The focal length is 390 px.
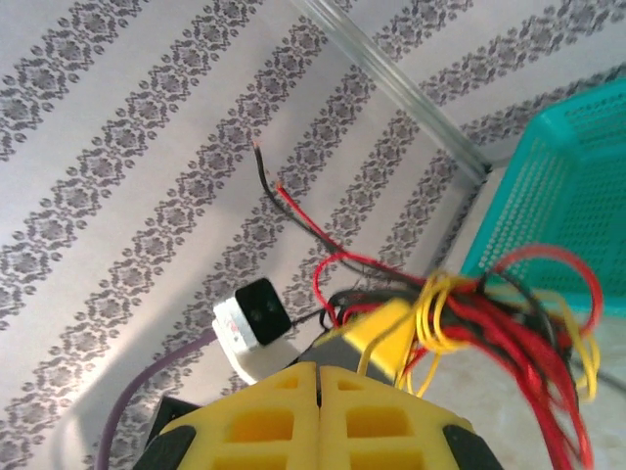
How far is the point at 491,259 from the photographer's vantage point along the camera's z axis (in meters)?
0.572

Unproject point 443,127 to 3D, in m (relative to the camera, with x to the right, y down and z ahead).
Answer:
(0.286, -0.244, 0.842)

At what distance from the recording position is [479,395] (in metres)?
0.544

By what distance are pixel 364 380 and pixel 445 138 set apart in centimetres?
85.9

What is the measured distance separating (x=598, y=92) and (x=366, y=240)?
1.457 feet

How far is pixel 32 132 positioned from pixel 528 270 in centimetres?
77.2

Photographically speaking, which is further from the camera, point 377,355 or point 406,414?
point 377,355

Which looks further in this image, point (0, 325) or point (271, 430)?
point (0, 325)

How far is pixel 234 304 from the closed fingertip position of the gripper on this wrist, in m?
0.157

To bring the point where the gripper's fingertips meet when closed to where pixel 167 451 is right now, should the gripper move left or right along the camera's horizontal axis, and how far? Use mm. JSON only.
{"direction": "left", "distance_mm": 22}

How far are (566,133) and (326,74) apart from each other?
0.438m

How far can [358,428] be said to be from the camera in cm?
7.2

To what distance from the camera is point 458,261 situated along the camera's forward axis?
0.750 metres

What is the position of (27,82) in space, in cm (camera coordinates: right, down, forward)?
(-42.1, -23.0, 56.1)

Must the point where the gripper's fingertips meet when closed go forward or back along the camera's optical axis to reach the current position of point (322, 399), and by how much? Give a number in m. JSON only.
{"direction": "back", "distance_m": 0.021}

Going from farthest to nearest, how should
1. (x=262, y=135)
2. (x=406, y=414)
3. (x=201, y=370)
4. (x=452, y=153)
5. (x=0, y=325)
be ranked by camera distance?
(x=452, y=153) > (x=262, y=135) > (x=201, y=370) > (x=0, y=325) > (x=406, y=414)

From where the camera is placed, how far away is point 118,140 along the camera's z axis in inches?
24.05

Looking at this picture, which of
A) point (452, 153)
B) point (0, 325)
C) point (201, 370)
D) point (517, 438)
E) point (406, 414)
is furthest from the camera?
point (452, 153)

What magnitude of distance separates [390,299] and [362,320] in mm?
20

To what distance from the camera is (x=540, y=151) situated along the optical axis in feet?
2.042

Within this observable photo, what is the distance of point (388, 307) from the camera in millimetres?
208

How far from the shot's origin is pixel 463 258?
0.747 meters

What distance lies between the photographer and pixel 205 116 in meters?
0.666

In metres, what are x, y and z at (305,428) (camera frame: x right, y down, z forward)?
(-0.001, 0.031, 0.063)

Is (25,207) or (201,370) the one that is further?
(201,370)

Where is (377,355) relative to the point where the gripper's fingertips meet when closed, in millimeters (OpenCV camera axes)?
(32, 25, 105)

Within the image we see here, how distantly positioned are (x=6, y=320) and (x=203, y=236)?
0.307 meters
